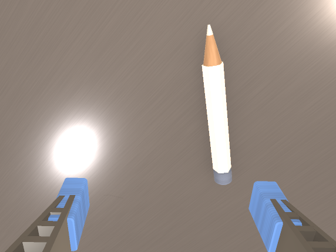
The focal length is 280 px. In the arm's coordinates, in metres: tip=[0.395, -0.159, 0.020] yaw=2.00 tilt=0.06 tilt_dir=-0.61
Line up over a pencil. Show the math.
Pencil: pixel (217, 110)
Going straight down, the gripper lands at: (169, 139)
Gap right in the picture ≈ 0.024 m
Gap up in the picture ≈ 0.025 m
Picture right, in the arm's axes = (cos(yaw), sin(yaw)) = (cos(2.00), sin(2.00)) = (-0.416, 0.909)
Picture up, in the arm's axes = (-sin(yaw), cos(yaw)) = (-0.909, -0.416)
Move = gap right · picture right + gap up · picture up = 0.024 · (-0.416, 0.909) + 0.025 · (-0.909, -0.416) = (-0.033, 0.011) m
New position = tip + move = (0.395, -0.159) + (-0.033, 0.011) = (0.362, -0.148) m
Distance to move = √((-0.033)² + 0.011²) = 0.035 m
Lined up before the move (within 0.02 m)? 0.035 ≥ 0.02, so no
